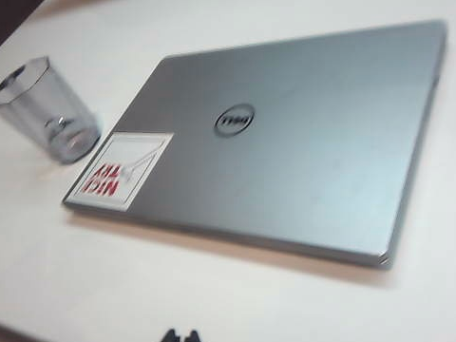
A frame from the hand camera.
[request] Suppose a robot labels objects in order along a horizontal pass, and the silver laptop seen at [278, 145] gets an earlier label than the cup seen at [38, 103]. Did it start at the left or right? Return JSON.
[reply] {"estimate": "right"}
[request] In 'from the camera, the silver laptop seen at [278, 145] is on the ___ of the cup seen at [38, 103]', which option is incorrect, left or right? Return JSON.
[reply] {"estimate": "left"}
